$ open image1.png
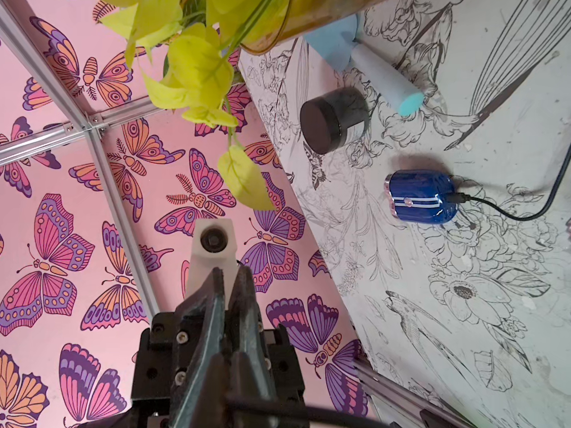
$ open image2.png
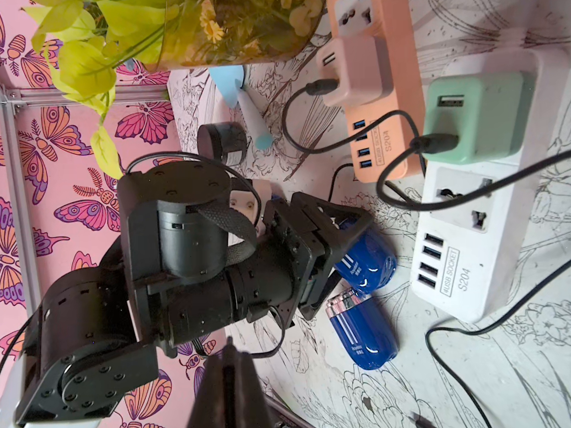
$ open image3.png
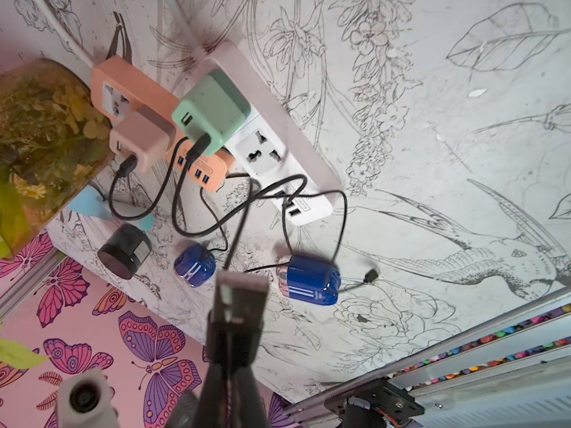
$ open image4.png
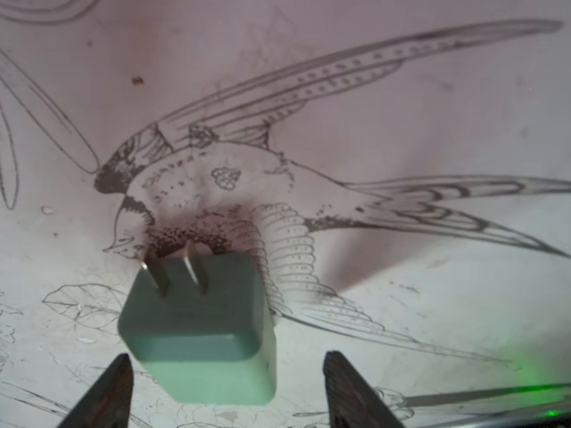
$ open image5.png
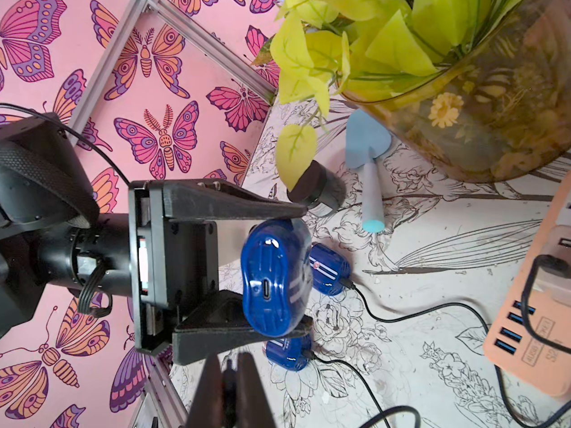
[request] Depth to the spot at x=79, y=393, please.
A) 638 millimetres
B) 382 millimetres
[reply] A
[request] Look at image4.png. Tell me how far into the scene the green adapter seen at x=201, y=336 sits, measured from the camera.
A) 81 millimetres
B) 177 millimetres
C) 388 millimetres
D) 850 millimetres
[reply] A
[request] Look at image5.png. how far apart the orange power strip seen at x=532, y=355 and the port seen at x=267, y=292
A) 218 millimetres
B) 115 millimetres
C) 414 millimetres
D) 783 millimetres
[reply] A
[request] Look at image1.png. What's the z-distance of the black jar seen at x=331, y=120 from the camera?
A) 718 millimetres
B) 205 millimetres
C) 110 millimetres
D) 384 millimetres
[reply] D
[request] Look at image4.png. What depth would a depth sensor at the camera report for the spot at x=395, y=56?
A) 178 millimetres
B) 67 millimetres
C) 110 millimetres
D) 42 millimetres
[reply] B
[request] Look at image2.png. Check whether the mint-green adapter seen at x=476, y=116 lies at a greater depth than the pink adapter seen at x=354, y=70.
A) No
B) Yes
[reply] A
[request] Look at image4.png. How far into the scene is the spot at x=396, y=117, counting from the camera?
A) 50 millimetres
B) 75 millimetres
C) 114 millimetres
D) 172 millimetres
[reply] B
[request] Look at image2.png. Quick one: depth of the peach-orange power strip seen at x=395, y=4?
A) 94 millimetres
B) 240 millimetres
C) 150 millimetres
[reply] B
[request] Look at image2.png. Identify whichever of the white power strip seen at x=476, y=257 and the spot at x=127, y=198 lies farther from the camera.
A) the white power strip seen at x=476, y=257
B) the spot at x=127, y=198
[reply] A
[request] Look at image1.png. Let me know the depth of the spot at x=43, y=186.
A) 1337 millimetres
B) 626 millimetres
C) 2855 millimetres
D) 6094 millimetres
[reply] B
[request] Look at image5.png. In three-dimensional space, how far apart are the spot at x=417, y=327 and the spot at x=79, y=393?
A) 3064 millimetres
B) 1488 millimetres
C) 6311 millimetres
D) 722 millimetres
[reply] D
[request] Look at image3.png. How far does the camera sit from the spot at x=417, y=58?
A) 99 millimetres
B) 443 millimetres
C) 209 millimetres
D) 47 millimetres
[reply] C
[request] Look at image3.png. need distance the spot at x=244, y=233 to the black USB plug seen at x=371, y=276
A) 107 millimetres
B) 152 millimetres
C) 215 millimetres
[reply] B
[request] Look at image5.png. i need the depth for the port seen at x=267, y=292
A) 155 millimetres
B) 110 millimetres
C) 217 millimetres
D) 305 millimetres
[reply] A
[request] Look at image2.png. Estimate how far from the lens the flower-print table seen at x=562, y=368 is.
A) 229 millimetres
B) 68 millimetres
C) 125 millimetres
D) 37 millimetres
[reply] A
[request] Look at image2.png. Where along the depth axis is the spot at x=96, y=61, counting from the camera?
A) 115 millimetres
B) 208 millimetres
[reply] B
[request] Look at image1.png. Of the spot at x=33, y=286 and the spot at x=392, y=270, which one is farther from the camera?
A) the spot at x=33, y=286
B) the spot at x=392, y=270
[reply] A
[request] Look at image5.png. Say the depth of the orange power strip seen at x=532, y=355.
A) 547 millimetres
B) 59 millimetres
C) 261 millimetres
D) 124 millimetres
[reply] C
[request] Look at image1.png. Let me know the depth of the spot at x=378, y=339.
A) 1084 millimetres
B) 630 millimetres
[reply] B
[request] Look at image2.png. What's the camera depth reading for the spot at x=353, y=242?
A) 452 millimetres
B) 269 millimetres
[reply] B
